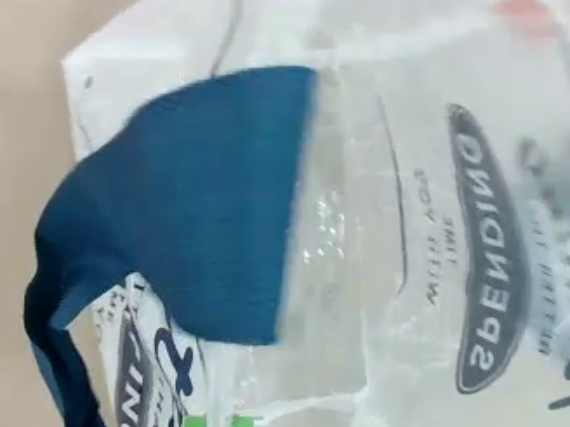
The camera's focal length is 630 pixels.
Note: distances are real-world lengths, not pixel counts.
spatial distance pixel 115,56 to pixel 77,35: 0.032 m.
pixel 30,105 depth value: 0.351 m.
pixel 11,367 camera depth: 0.355 m.
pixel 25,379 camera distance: 0.359 m.
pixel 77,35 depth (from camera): 0.359 m.
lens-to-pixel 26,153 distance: 0.352 m.
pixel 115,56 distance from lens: 0.353 m.
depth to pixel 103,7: 0.364 m.
